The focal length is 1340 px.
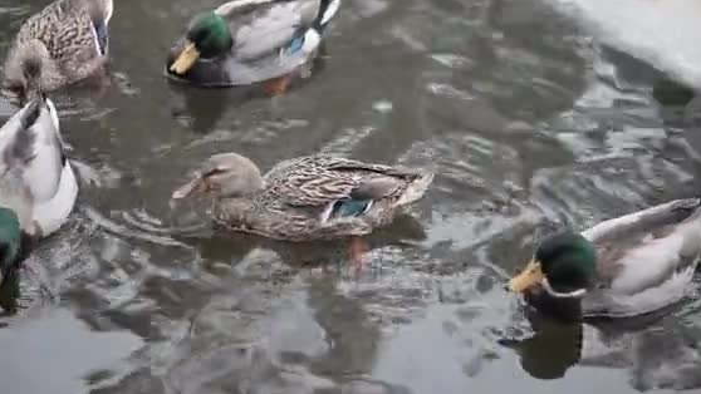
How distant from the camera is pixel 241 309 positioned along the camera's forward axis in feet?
18.9

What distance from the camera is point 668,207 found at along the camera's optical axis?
19.6 ft

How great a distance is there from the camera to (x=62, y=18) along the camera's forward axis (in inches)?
309

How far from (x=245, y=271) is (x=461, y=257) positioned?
991mm

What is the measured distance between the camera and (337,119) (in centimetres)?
728

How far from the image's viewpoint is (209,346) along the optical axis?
5538 mm

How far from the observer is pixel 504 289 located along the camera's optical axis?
594 cm

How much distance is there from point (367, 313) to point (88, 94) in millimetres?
2602

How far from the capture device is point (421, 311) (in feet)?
18.9

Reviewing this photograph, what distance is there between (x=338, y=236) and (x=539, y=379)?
1.33m

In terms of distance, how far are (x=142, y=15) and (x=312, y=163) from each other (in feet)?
7.82

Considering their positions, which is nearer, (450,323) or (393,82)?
(450,323)

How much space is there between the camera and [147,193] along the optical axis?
6544mm

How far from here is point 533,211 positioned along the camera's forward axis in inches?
255

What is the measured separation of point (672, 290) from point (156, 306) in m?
2.25

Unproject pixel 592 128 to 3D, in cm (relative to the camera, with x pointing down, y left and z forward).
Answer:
(-37, -131, 722)

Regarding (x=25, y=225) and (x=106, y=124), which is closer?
(x=25, y=225)

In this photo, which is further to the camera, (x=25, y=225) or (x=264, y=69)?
(x=264, y=69)

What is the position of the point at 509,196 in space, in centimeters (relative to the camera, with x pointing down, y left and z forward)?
(0, -78, 660)

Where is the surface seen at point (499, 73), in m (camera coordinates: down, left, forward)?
(-0.72, -0.86, 7.73)

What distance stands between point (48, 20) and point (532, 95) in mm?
2838
